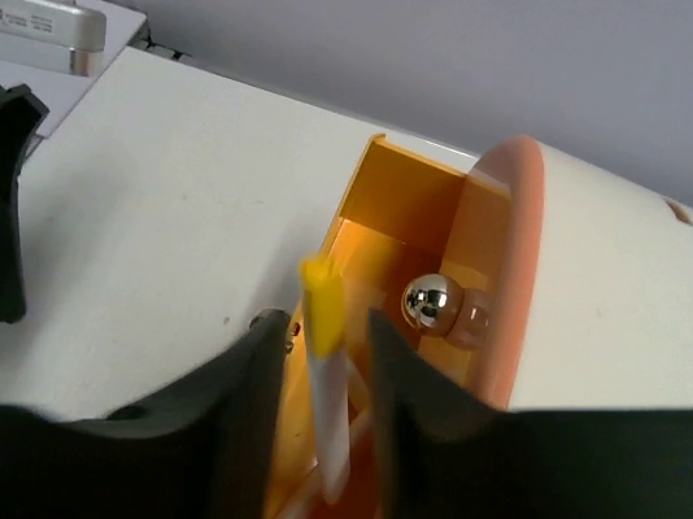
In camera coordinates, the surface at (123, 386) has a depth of thirty-five centimetres.
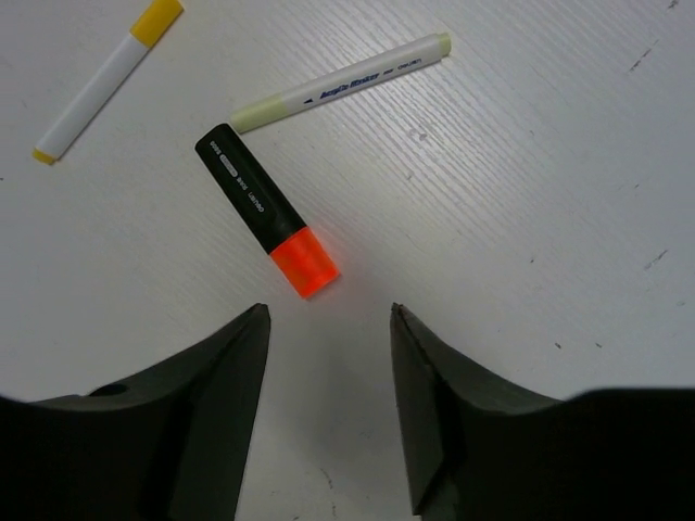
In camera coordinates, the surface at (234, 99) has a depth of twenty-four centimetres.
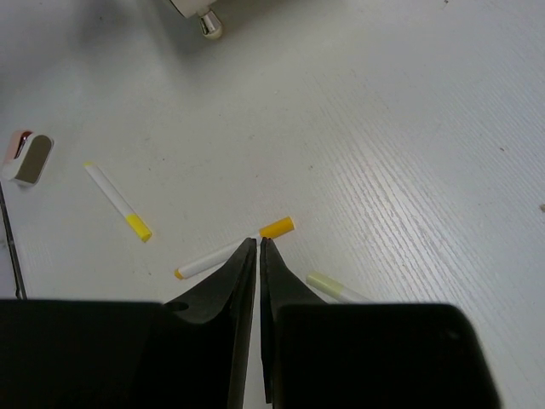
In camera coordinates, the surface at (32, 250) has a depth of thirty-eight centimetres.
